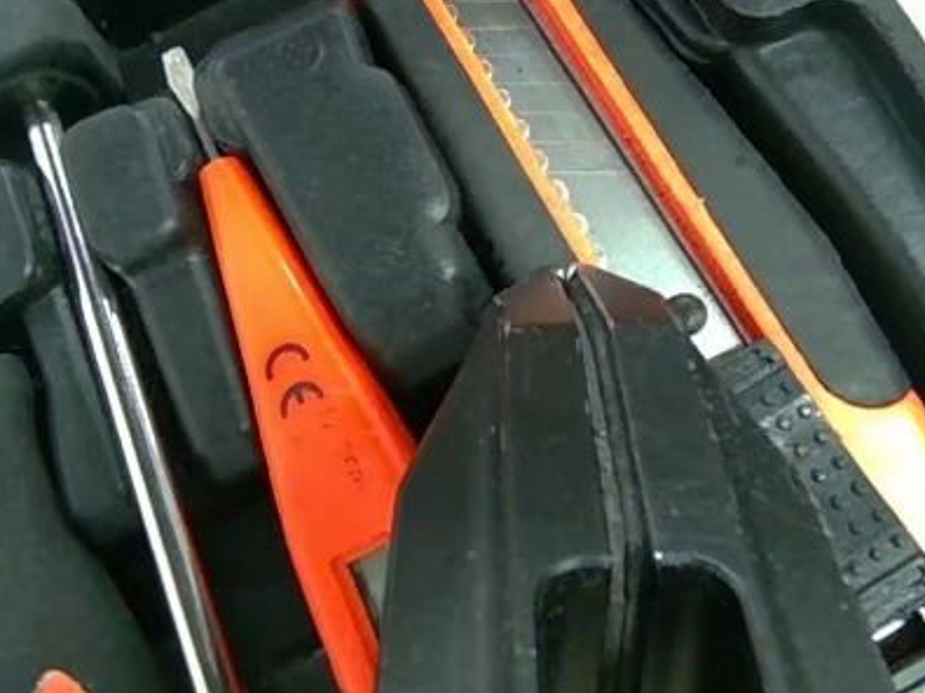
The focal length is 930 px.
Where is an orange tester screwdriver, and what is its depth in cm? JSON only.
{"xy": [293, 378], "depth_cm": 10.4}
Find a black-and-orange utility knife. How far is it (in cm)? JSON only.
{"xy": [551, 146], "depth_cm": 11.3}
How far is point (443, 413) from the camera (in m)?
0.08
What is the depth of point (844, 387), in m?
0.10
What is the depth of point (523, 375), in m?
0.07
